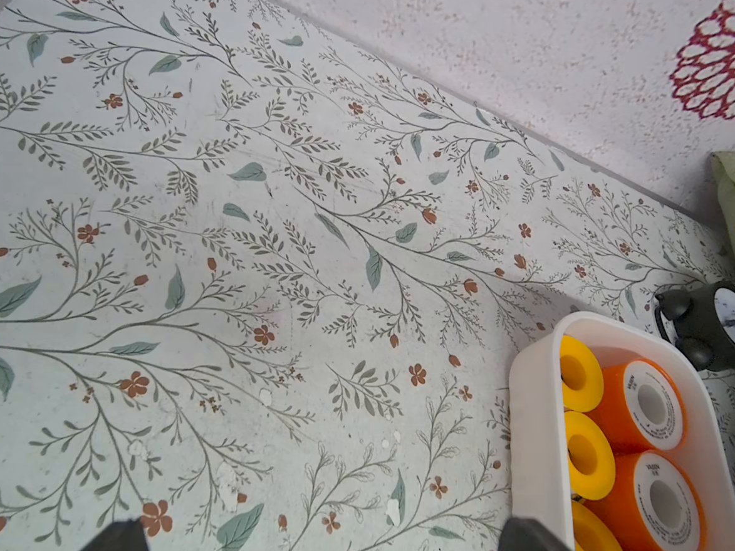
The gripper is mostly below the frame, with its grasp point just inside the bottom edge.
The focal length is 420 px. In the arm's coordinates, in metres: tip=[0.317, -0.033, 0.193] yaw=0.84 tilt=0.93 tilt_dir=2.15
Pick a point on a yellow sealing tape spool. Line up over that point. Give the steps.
Yellow sealing tape spool: pixel (591, 457)
Where the gripper would land: (235, 517)
Gap right in the picture ≈ 0.247 m
Gap up in the picture ≈ 0.033 m
Picture right, in the arm's axes = (cos(yaw), sin(yaw)) = (cos(0.84), sin(0.84)) = (0.667, 0.745)
Picture up, in the arm's axes = (-sin(yaw), cos(yaw)) = (-0.745, 0.667)
Move = gap right × picture right + gap up × picture up = 0.247 × (0.667, 0.745) + 0.033 × (-0.745, 0.667) = (0.140, 0.206) m
Goal = tip + move = (0.317, -0.033) + (0.140, 0.206) = (0.457, 0.173) m
Distance to move = √(0.140² + 0.206²) = 0.249 m
Lined up before moving (within 0.02 m)? 0.249 ≥ 0.02, so no
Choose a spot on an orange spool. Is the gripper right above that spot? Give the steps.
Orange spool: pixel (650, 509)
Where the gripper would land: (235, 517)
Gap right in the picture ≈ 0.288 m
Gap up in the picture ≈ 0.001 m
Picture right, in the arm's axes = (cos(yaw), sin(yaw)) = (cos(0.84), sin(0.84)) = (0.667, 0.745)
Picture up, in the arm's axes = (-sin(yaw), cos(yaw)) = (-0.745, 0.667)
Move = gap right × picture right + gap up × picture up = 0.288 × (0.667, 0.745) + 0.001 × (-0.745, 0.667) = (0.191, 0.215) m
Goal = tip + move = (0.317, -0.033) + (0.191, 0.215) = (0.508, 0.182) m
Distance to move = √(0.191² + 0.215²) = 0.288 m
Lined up (within 0.02 m)? 0.288 ≥ 0.02, so no
